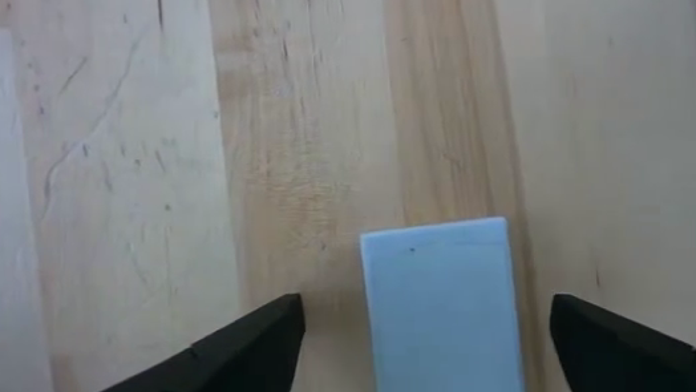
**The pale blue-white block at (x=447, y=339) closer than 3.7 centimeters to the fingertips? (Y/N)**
Y

